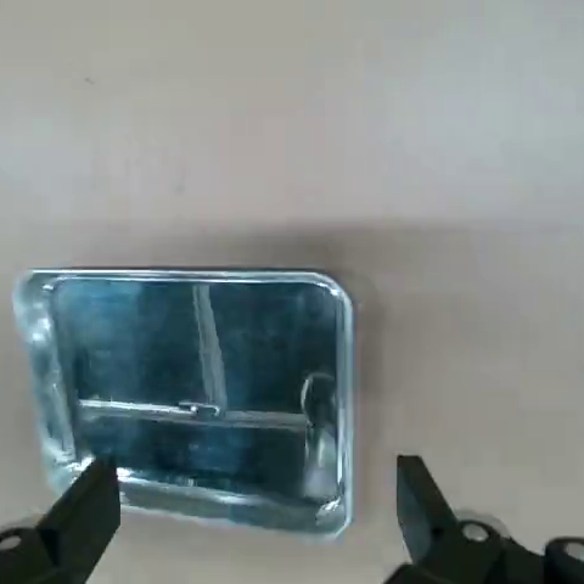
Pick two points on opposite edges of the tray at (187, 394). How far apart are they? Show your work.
Real size: about 20.1 cm
Edges: (184, 270), (184, 515)
Apparent size = 515 - 270 = 245 px
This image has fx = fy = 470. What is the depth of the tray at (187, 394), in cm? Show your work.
Depth = focal length * real size / apparent size = 470 * 20.1 / 245 = 38.6 cm
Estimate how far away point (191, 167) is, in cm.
33.7
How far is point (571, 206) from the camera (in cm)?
28.3
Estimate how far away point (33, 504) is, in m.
0.457
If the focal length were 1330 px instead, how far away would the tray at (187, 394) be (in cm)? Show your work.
Depth = focal length * real size / apparent size = 1330 * 20.1 / 245 = 109.1 cm
